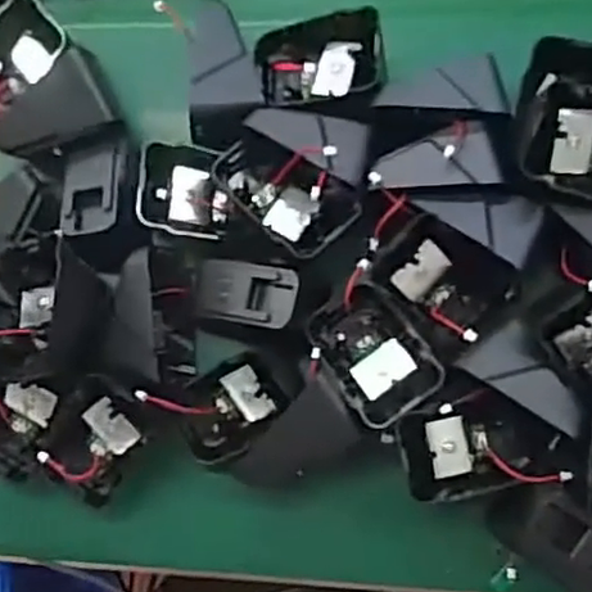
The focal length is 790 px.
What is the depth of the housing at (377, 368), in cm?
38.7
